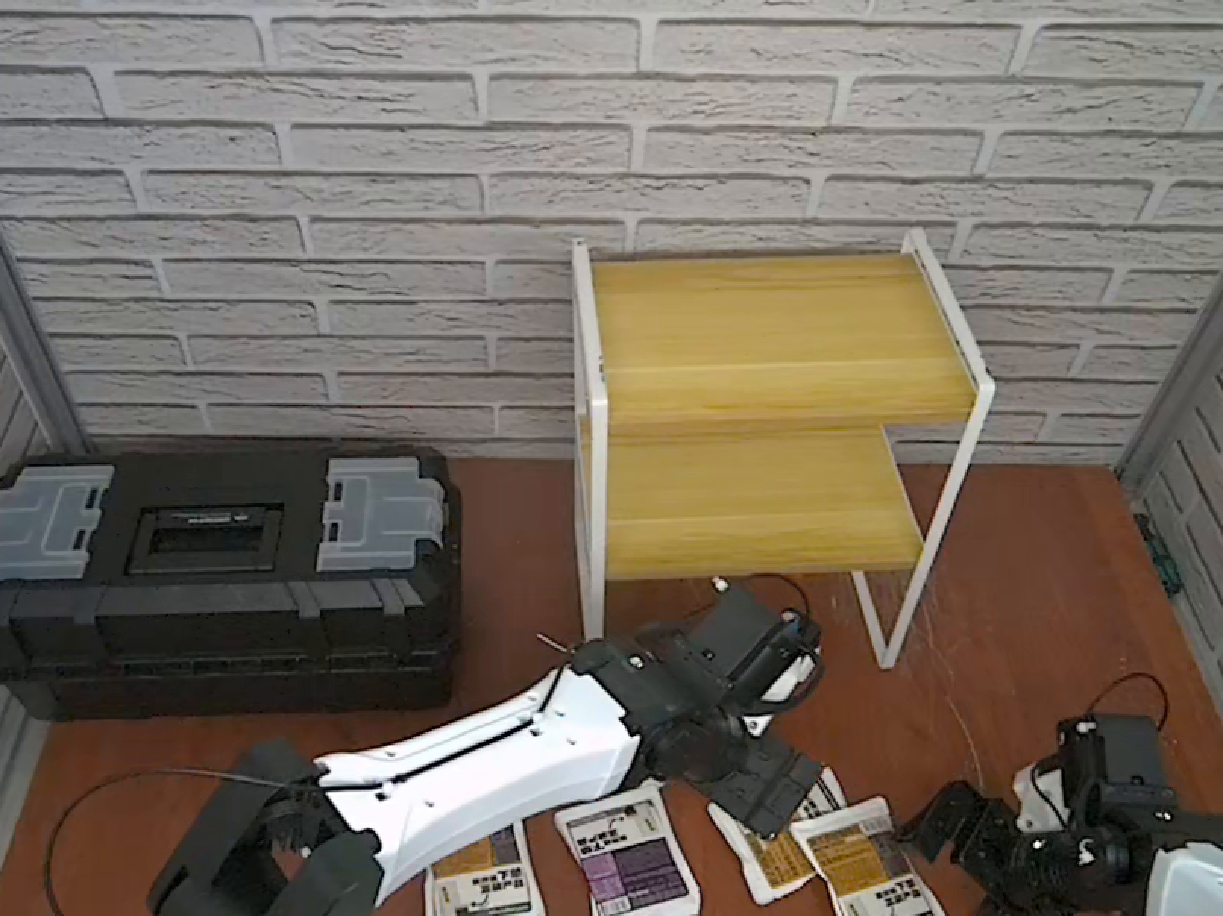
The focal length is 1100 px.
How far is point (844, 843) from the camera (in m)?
0.925
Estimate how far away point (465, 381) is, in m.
1.179
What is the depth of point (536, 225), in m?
1.040
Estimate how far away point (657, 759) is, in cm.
62.7
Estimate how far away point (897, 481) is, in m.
1.006
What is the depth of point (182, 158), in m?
0.984
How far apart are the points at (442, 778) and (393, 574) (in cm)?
38.7
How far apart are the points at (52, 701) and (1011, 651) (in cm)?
90.6
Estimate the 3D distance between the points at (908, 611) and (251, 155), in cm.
71.8
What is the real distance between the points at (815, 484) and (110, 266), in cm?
71.2
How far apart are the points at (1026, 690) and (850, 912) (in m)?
0.316
